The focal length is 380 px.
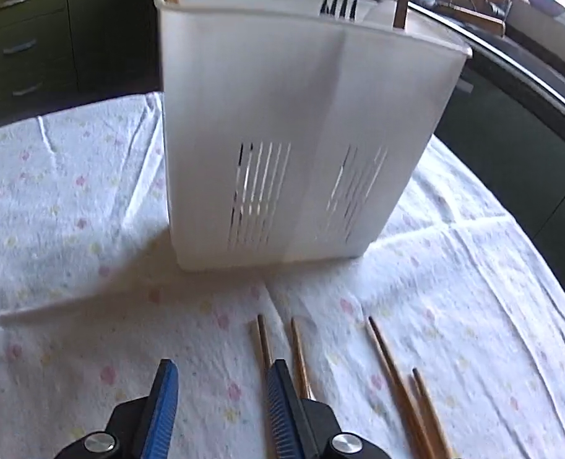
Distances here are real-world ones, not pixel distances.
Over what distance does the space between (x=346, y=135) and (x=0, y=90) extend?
69.52 inches

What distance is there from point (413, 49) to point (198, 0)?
0.334 ft

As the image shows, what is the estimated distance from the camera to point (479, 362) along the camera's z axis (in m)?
0.228

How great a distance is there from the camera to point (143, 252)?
9.20 inches

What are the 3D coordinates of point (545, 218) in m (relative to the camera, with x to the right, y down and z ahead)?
(0.466, -0.036, 0.555)

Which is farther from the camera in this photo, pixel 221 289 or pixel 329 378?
pixel 221 289

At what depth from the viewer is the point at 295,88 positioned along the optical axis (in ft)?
0.494

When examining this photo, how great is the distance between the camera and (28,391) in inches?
6.11

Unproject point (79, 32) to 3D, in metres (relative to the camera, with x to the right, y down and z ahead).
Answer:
(-0.843, -0.915, 1.356)

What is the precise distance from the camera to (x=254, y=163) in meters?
0.178

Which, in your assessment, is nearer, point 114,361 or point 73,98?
point 114,361

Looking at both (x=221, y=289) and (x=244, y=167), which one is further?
(x=221, y=289)

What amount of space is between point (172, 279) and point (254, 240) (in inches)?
2.19

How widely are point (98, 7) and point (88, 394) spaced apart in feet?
5.670

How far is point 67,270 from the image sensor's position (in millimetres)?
211

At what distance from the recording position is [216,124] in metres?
0.155

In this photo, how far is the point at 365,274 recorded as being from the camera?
256 millimetres

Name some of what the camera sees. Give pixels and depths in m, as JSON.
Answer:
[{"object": "fork", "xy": [340, 7], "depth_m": 0.172}, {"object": "white slotted utensil caddy", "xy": [304, 139], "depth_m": 0.174}, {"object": "flowered tablecloth", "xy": [8, 258], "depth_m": 0.208}]
